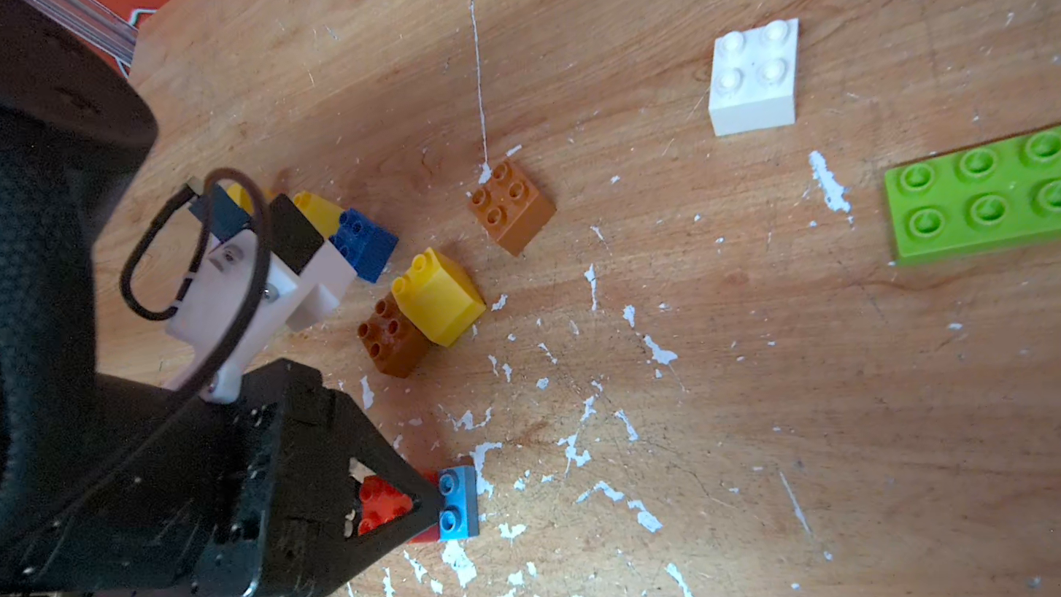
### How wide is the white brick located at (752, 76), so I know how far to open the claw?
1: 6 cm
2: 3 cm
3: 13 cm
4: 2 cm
2

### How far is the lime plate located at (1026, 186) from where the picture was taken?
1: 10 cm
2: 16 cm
2

